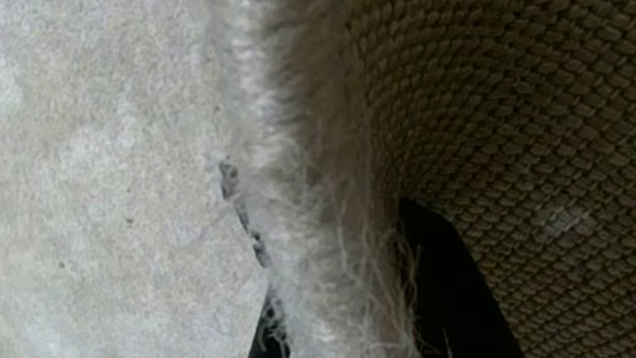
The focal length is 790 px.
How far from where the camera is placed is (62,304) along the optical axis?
1.660 feet

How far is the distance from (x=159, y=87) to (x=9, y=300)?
29.2 cm

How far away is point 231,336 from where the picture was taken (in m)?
0.397

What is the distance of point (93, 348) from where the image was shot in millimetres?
506

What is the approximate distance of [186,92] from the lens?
33.9cm

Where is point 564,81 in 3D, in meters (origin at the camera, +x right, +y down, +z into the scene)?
(0.048, -0.019, 0.157)

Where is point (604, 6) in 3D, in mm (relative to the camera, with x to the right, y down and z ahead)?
(53, -32, 152)

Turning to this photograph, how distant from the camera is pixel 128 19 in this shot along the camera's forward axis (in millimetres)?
342

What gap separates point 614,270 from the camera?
0.167 meters

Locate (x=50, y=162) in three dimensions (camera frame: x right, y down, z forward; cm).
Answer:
(-15.0, -0.8, 43.7)

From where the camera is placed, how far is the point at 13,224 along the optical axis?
499 mm

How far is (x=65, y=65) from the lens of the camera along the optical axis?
0.386 metres

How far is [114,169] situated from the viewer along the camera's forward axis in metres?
0.400
